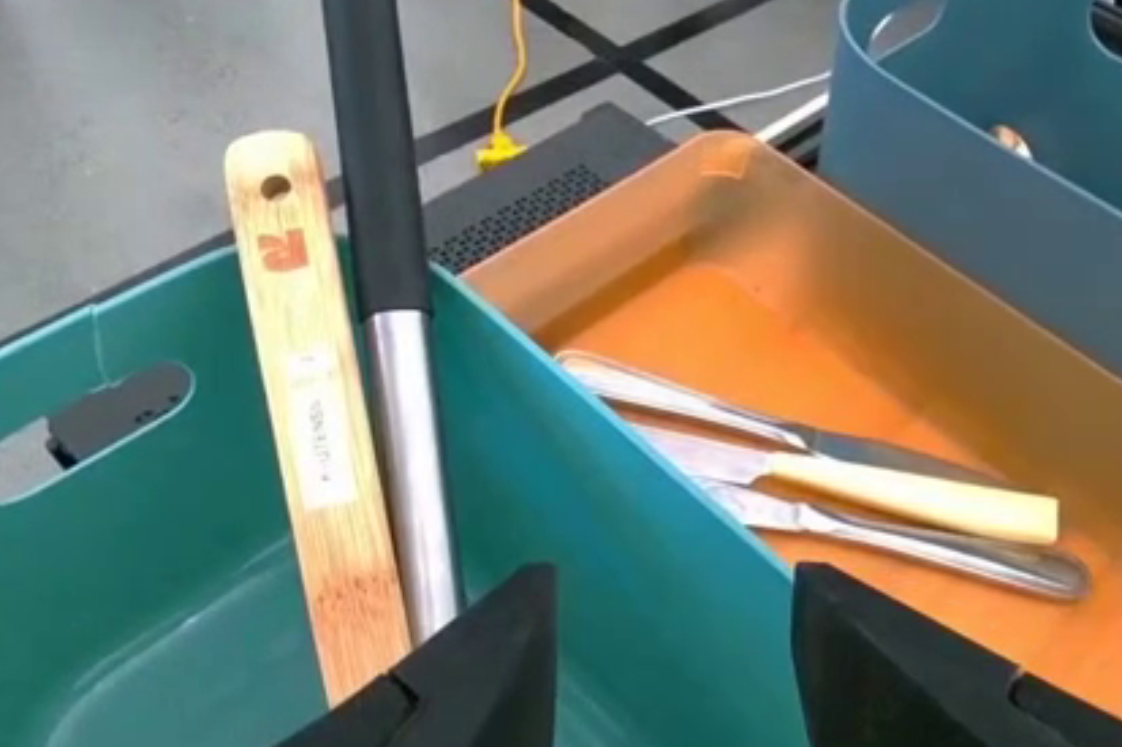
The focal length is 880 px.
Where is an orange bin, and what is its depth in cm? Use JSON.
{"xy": [721, 275], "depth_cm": 41.2}
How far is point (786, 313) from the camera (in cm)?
40.1
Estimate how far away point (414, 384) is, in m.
0.221
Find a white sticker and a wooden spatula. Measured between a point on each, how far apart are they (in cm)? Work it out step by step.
White sticker: at (316, 397), depth ≈ 21.0 cm
Wooden spatula: at (281, 218), depth ≈ 22.3 cm
Gap across the image ≈ 4.8 cm
Depth gap = 22.3 − 21.0 = 1.3 cm
Total distance = √(gap across the image² + depth gap²) = √(4.8² + 1.3²) = 5.0 cm
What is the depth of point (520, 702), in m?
0.078
